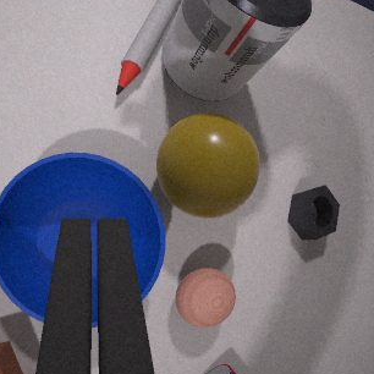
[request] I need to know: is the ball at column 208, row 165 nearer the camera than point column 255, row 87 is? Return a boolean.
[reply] True
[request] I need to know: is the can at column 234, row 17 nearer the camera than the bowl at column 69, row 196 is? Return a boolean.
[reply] True
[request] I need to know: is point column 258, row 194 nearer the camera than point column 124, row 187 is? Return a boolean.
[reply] False
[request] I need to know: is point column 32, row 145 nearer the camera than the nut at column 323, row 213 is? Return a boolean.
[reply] True
